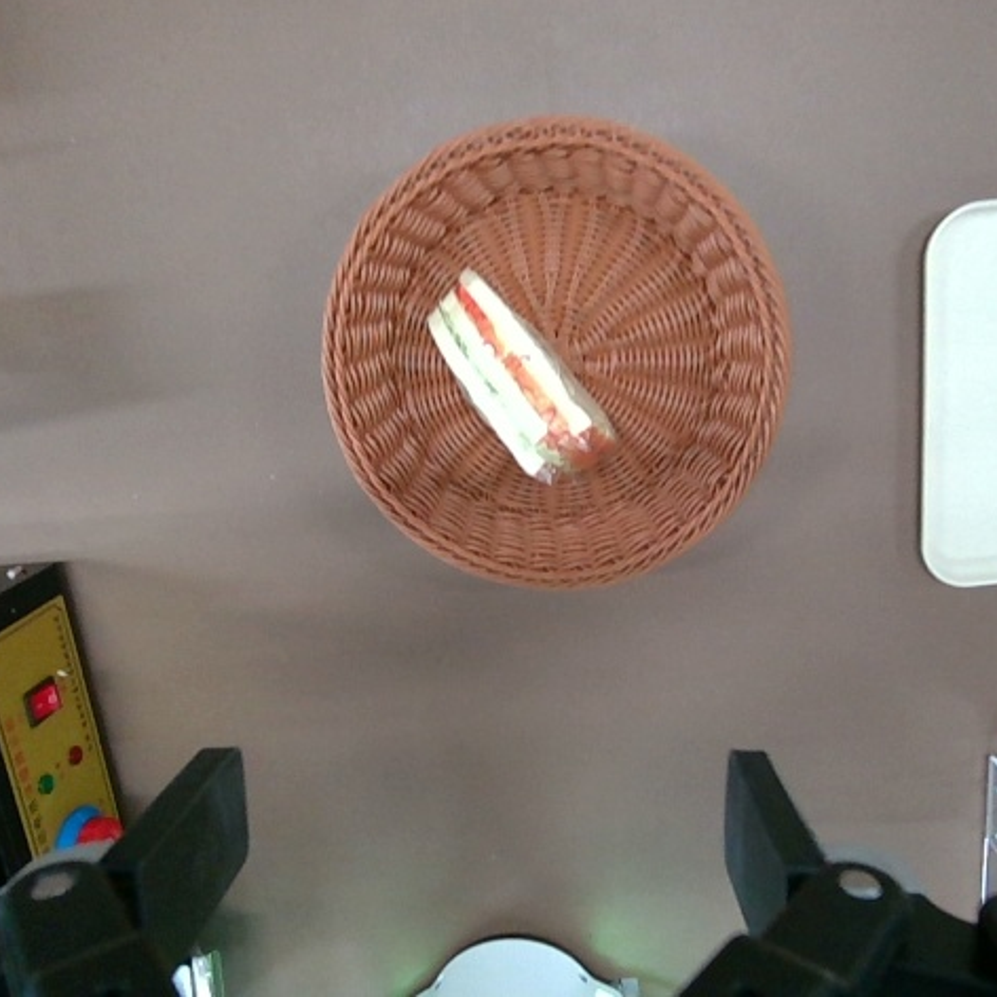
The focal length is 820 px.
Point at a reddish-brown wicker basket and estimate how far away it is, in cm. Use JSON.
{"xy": [596, 227], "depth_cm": 53.3}
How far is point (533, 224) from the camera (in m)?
0.54
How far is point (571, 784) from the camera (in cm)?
65.2
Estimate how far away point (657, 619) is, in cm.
61.5
